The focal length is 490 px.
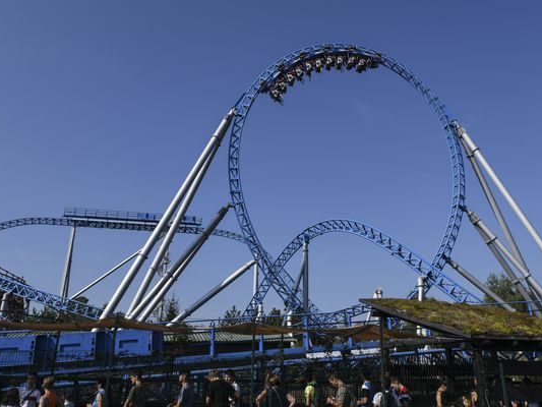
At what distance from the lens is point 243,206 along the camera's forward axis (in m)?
23.8

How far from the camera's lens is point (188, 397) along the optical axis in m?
7.62

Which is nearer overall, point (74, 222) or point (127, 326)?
point (127, 326)

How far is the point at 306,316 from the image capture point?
54.9ft

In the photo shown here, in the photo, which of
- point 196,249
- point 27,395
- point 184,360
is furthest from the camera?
point 196,249

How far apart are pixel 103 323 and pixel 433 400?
23.3 feet

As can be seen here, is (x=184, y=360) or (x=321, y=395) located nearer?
(x=321, y=395)

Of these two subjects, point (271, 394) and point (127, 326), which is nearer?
point (271, 394)

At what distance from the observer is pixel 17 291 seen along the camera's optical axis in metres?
24.0

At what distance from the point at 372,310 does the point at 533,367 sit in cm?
261

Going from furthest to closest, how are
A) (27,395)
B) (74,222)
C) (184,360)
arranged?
(74,222) → (184,360) → (27,395)

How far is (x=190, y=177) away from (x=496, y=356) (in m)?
15.4

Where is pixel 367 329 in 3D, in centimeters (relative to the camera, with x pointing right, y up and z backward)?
(236, -306, -1187)

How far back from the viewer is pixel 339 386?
776cm

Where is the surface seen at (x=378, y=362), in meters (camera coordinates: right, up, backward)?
(2.57, -3.79, -11.57)

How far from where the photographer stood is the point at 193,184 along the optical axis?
2087 cm

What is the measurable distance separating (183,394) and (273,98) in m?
18.0

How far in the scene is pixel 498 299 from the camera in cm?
2067

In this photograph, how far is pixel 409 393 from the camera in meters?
10.1

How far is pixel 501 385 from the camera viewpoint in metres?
7.10

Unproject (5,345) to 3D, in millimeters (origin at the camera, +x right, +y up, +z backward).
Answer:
(-7285, -3894, -13531)

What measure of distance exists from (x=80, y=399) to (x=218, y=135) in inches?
489

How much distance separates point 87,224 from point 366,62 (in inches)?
932
